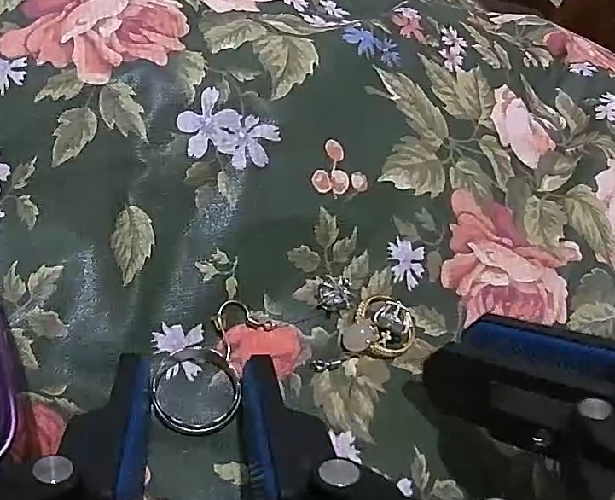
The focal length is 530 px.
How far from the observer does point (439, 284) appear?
165 mm

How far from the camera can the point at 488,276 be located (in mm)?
174

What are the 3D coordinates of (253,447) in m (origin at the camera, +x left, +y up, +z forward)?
(0.009, -0.037, 0.095)

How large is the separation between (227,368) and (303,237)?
4.3cm

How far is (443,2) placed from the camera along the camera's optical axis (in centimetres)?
24.4

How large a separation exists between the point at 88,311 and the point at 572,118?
218mm

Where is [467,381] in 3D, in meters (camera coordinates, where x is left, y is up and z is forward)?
(-0.039, -0.031, 0.120)

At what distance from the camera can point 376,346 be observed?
0.477 feet

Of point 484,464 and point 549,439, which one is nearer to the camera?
point 549,439

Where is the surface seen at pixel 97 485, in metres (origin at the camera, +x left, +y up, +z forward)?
(0.031, -0.037, 0.071)

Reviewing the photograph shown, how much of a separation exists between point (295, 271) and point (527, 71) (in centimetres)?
16.8

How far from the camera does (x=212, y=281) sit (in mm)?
136

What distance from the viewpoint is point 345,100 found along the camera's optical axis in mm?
167

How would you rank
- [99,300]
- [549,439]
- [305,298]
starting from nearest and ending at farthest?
1. [549,439]
2. [99,300]
3. [305,298]

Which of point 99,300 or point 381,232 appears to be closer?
point 99,300

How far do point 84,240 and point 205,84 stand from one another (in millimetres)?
57

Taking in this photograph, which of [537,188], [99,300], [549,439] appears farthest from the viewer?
[537,188]

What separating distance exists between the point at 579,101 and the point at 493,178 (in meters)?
0.081

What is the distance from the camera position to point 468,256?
17.4 centimetres

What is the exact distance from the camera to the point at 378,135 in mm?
169

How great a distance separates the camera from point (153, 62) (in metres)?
0.142

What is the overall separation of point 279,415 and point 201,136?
8.1cm

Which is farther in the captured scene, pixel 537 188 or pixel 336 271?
pixel 537 188
